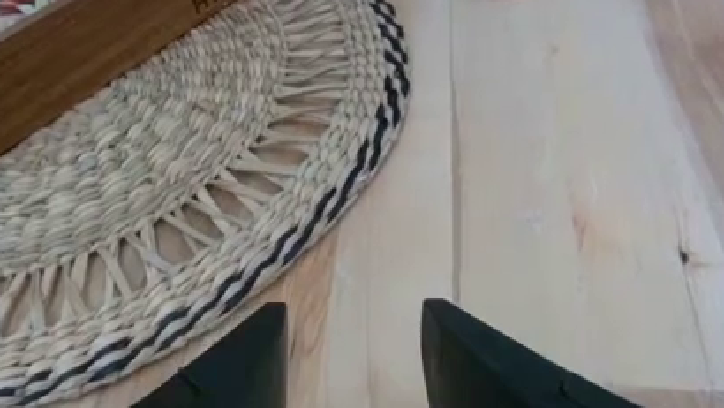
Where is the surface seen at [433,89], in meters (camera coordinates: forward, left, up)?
(0.281, -0.033, 0.055)

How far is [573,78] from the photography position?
10.86 inches

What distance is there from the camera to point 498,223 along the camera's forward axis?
0.22 m

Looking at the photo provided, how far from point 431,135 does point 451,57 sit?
0.06 m

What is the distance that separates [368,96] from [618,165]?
112 millimetres

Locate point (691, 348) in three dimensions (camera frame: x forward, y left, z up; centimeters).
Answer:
(18.3, -10.0, -4.5)

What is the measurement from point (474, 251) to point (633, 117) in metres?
0.10

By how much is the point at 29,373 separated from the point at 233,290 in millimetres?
79

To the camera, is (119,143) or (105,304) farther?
(119,143)

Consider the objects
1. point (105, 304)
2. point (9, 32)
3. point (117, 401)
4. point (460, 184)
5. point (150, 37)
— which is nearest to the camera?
point (117, 401)

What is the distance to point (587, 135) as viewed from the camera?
25.0 centimetres

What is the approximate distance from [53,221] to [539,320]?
203 mm

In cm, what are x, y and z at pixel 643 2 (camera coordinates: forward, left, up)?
(31.0, -14.2, 10.2)

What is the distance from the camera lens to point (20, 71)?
26.9cm

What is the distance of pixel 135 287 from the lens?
0.21 m

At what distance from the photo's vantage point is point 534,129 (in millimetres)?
255

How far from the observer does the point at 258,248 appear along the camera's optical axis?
22.0 cm

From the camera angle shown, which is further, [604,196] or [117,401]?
[604,196]

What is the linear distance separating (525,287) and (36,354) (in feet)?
0.58

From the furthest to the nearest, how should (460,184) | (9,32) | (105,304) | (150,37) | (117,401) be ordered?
(150,37)
(9,32)
(460,184)
(105,304)
(117,401)

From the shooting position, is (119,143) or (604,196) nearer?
(604,196)

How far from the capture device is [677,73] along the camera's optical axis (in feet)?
0.89

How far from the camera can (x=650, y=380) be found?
0.18 m
